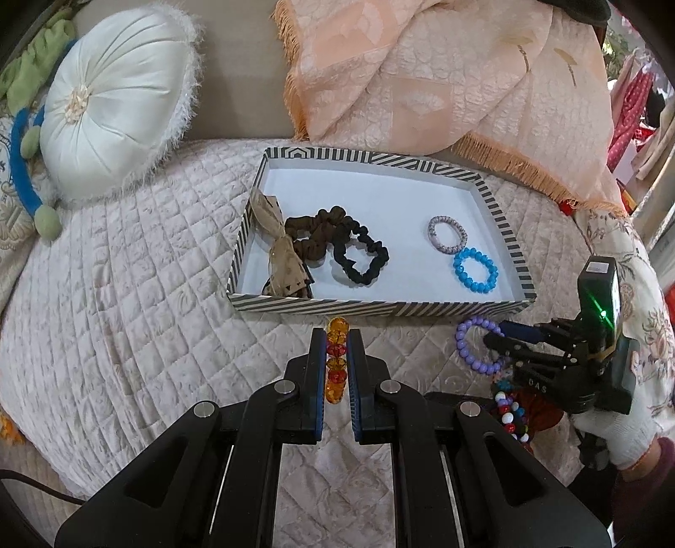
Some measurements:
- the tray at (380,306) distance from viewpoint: 216 mm.
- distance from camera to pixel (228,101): 371 mm.
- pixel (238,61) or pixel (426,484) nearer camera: Pixel (426,484).
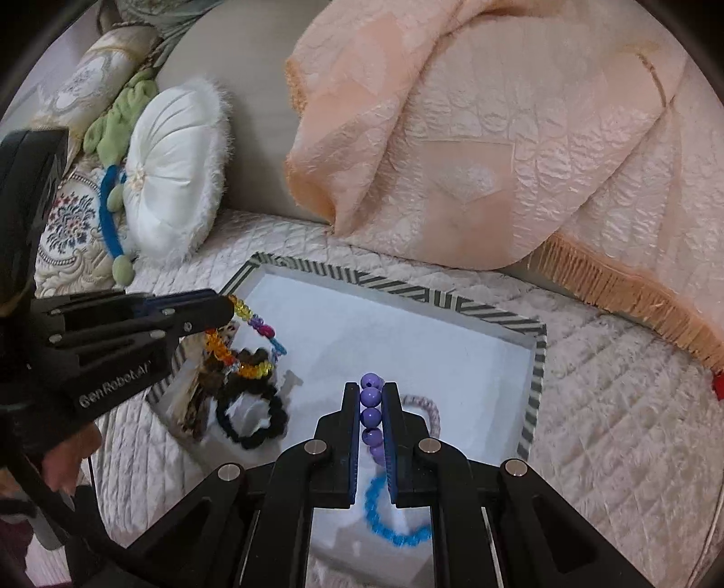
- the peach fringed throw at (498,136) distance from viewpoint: 175 mm.
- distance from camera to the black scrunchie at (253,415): 230 mm.
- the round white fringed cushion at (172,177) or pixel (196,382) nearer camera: Pixel (196,382).
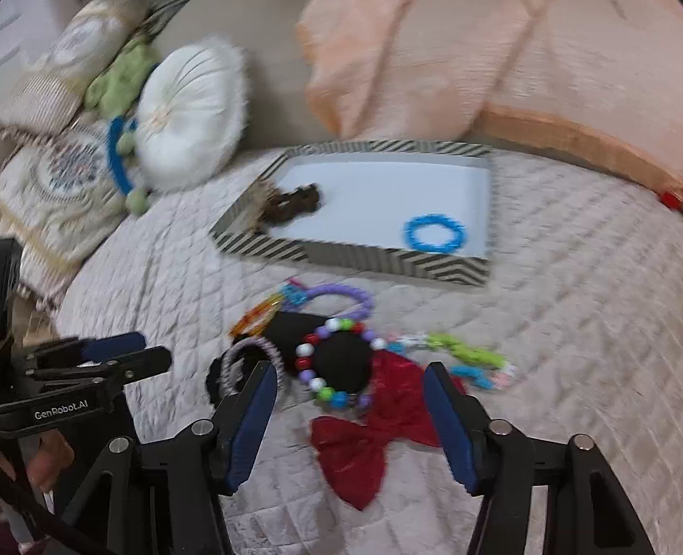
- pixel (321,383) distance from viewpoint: 188 mm.
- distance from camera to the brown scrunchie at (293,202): 377 mm.
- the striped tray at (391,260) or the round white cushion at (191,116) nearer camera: The striped tray.
